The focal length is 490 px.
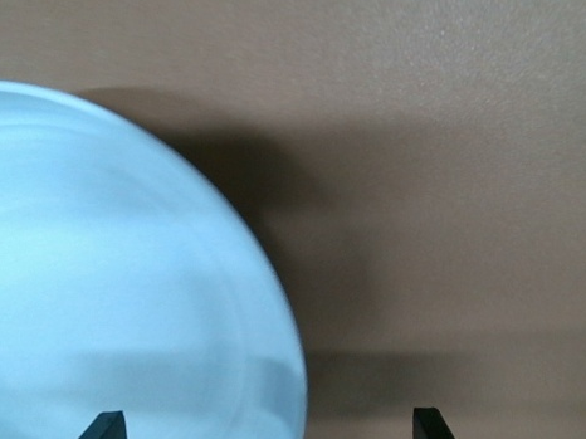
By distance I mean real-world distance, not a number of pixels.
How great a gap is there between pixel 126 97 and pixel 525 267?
15.1 centimetres

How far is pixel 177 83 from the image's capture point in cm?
17.0

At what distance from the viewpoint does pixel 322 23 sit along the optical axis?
15.8 cm

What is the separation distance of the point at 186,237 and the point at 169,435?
0.086m

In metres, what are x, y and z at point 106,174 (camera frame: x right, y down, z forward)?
(-0.066, -0.016, 0.173)

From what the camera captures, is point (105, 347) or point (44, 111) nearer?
point (44, 111)

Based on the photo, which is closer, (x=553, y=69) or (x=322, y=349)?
(x=553, y=69)

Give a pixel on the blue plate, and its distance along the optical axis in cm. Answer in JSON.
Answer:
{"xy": [62, 316], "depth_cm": 19.3}

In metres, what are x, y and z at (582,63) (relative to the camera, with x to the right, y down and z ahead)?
(0.088, -0.048, 0.148)

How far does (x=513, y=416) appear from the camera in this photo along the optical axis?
6.96 inches

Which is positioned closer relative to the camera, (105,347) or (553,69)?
(553,69)

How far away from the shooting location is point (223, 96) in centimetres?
16.8

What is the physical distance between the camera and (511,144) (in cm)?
15.6

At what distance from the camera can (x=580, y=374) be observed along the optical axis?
6.65 inches

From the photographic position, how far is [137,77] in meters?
0.172

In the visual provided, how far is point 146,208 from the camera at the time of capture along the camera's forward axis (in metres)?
0.175

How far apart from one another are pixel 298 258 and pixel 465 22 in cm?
9.5

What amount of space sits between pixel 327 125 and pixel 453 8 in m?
0.052
